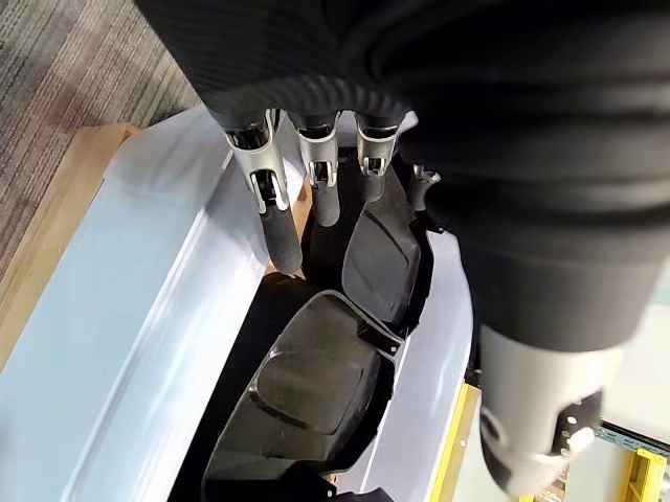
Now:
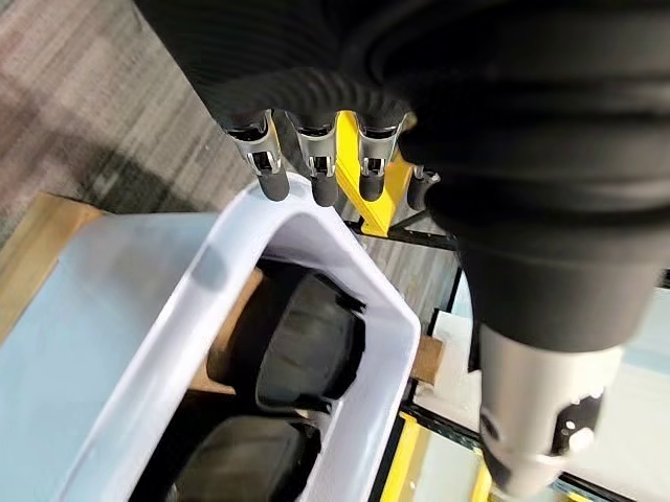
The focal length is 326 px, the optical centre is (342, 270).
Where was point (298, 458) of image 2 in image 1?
[367, 402]
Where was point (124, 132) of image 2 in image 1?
[153, 63]
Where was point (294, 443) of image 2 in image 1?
[365, 379]
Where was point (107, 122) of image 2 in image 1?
[136, 50]
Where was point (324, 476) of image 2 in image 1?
[392, 419]
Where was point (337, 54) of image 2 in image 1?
on the gripper
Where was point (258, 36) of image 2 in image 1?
on the gripper
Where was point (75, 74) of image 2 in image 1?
out of view
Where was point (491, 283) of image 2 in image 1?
on the gripper
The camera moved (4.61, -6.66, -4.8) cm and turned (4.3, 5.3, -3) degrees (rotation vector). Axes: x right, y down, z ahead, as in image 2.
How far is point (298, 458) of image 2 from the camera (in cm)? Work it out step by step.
Same point in image 1: (367, 402)
Lens distortion: small
With the camera's turn undone = (367, 402) rotated by (-4.3, -5.3, 3) degrees = (329, 432)
Disparity in x = 329 - 298 = 31 px
Pixels from centre = 329 - 342 = -13 px
Depth = (focal length · move right - pixels from centre · move ahead) / disparity = (326 · 4.61 - (-13) · (-4.8)) / 31 = (1502.86 - 62.4) / 31 = 1440.46 / 31 = 46.5 cm
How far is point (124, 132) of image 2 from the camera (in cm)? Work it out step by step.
Same point in image 1: (153, 63)
Lens distortion: small
With the camera's turn undone = (153, 63) rotated by (-4.3, -5.3, 3) degrees = (131, 75)
Disparity in y = 75 - 132 = -57 px
Pixels from centre = 75 - 270 = -195 px
Depth = (focal length · move down - pixels from centre · move ahead) / disparity = (326 · (-6.66) - (-195) · (-4.8)) / (-57) = (-2171.16 - 936) / (-57) = -3107.16 / (-57) = 54.5 cm
